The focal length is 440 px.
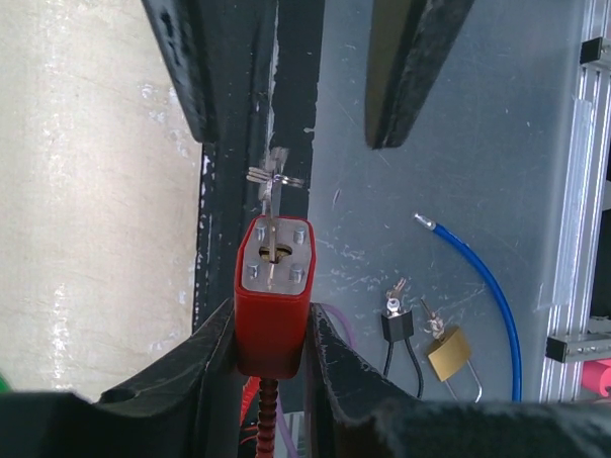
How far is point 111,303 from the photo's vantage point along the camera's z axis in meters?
0.39

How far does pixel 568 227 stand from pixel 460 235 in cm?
20.4

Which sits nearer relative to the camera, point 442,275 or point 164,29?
point 164,29

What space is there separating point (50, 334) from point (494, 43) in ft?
1.92

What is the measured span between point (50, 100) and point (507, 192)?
0.53 meters

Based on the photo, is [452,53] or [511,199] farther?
[511,199]

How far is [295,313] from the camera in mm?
104

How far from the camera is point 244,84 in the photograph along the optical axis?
16.62 inches

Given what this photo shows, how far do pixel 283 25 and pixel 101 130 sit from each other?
202mm

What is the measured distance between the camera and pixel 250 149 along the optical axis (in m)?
0.43

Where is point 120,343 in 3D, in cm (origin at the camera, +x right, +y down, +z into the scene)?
(-17.1, 10.6, 39.5)

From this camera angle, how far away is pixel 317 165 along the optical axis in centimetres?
45.6

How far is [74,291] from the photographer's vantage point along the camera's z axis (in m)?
0.38

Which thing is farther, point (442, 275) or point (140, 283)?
point (442, 275)

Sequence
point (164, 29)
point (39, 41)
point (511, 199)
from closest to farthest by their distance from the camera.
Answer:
point (164, 29), point (39, 41), point (511, 199)

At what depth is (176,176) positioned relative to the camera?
40.6cm

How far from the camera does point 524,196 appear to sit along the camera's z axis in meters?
0.59

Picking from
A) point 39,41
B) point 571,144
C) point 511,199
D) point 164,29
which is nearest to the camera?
point 164,29

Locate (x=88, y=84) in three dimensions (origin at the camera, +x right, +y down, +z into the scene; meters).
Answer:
(-0.187, -0.124, 0.370)

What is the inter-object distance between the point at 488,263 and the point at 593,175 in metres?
0.23

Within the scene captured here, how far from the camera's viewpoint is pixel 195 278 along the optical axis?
16.50 inches

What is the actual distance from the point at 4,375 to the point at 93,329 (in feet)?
0.25

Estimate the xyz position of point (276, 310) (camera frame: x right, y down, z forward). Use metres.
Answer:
(-0.007, 0.019, 0.103)
